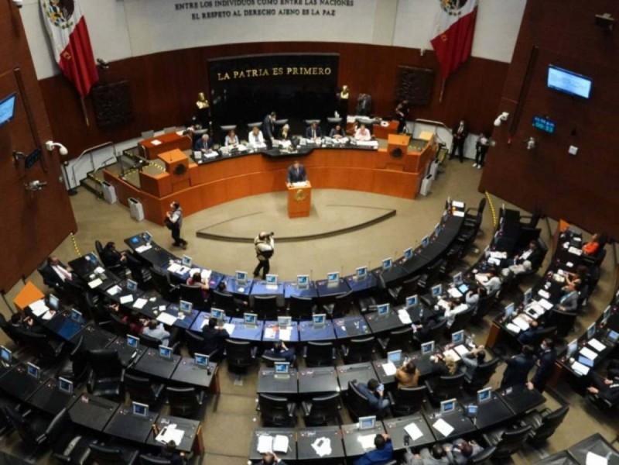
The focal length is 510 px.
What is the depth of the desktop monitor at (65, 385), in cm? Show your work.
Edge pixels: (59, 376), (71, 393)
True size ≈ 36.4 cm
Size in the image = √((71 − 59)² + (393 − 376)²) = 21 px
Depth = focal length × true size ÷ size in the image = 510 × 36.4 ÷ 21 = 884.0 cm
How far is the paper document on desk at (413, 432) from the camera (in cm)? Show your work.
Edge pixels: (408, 424), (418, 438)
True size ≈ 29.7 cm
Size in the image = √((418 − 408)² + (438 − 424)²) = 17 px
Depth = focal length × true size ÷ size in the image = 510 × 29.7 ÷ 17 = 891.0 cm
